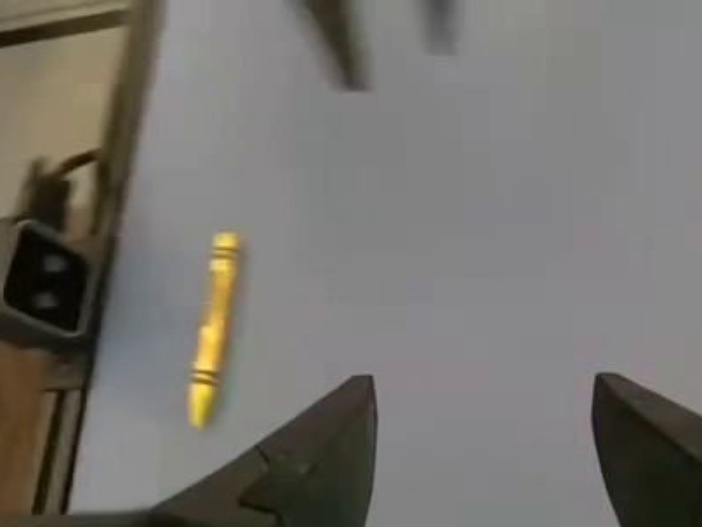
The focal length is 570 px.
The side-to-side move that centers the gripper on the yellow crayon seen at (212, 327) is 11 cm to the left.
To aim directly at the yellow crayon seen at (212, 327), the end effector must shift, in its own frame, down.
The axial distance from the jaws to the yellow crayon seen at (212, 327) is 14 cm.
